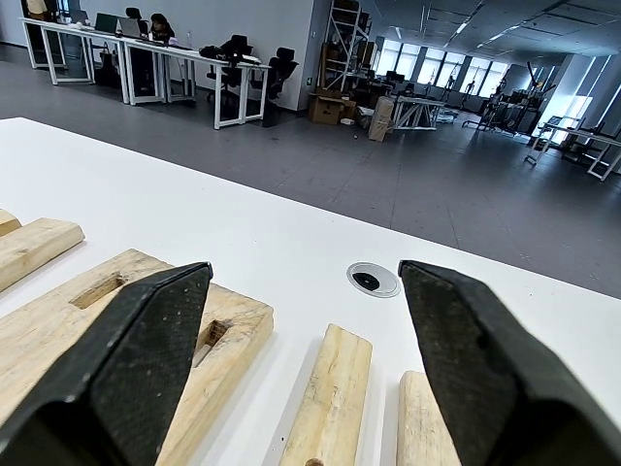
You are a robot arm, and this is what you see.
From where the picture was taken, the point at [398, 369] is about 23.0 centimetres away.
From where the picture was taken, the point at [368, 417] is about 19.4 centimetres away.
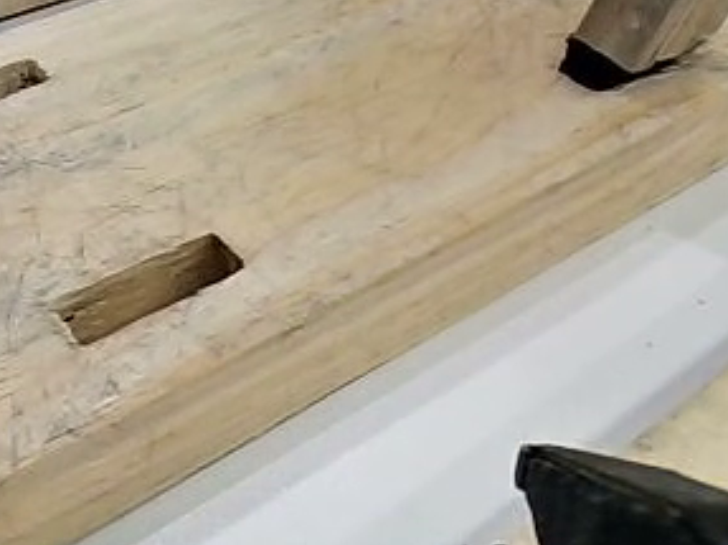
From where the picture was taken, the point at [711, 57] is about 22.0 centimetres away.
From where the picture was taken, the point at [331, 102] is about 20.0 centimetres away.
